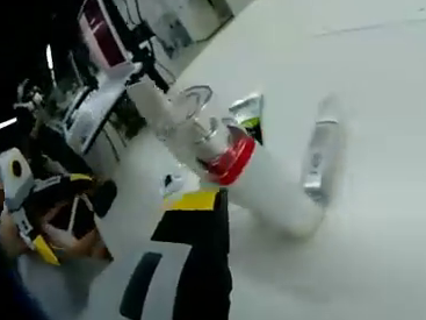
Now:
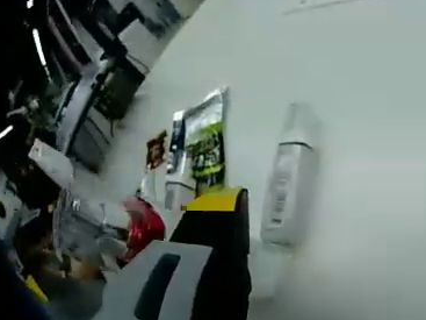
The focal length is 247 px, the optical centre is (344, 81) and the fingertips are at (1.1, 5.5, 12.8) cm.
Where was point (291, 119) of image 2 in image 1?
[323, 109]
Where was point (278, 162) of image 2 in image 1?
[313, 138]
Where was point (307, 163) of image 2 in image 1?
[336, 139]
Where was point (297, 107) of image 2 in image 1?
[329, 99]
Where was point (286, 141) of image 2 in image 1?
[321, 120]
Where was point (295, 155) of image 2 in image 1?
[328, 132]
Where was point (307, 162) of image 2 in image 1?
[336, 138]
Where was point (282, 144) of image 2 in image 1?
[318, 123]
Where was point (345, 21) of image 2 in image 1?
[362, 44]
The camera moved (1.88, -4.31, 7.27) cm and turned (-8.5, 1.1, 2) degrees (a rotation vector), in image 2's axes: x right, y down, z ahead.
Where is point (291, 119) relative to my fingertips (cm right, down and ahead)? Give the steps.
Match in image 1: (323, 109)
Lens distortion: small
Corrected for the turn = (323, 109) rotated by (8.5, -1.1, -2) degrees = (319, 73)
Shift in y = 73 − 119 = -46 px
Pixels from centre = 73 − 81 = -8 px
Depth = (focal length × move down − pixels from centre × move ahead) / shift = (247 × (-4.31) − (-8) × 7.27) / (-46) = (-1064.57 − (-58.16)) / (-46) = -1006.41 / (-46) = 21.9 cm
Right of the camera ≈ -4.8 cm
Down from the camera ≈ 3.4 cm
Offset = (right, down, depth) − fingertips = (-4.8, 3.4, 21.9) − (1.1, 5.5, 12.8) = (-5.9, -2.1, 9.1) cm
If I closed now, would that point be between the fingertips? no
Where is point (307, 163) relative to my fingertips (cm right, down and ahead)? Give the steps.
Match in image 1: (336, 139)
Lens distortion: small
Corrected for the turn = (336, 139) rotated by (8.5, -1.1, -2) degrees = (333, 102)
Shift in y = 102 − 163 = -61 px
Pixels from centre = 102 − 81 = 21 px
Depth = (focal length × move down − pixels from centre × move ahead) / shift = (247 × (-4.31) − 21 × 7.27) / (-61) = (-1064.57 − 152.67) / (-61) = -1217.24 / (-61) = 20.0 cm
Right of the camera ≈ -3.2 cm
Down from the camera ≈ 7.0 cm
Offset = (right, down, depth) − fingertips = (-3.2, 7.0, 20.0) − (1.1, 5.5, 12.8) = (-4.3, 1.5, 7.2) cm
If I closed now, would that point be between the fingertips? no
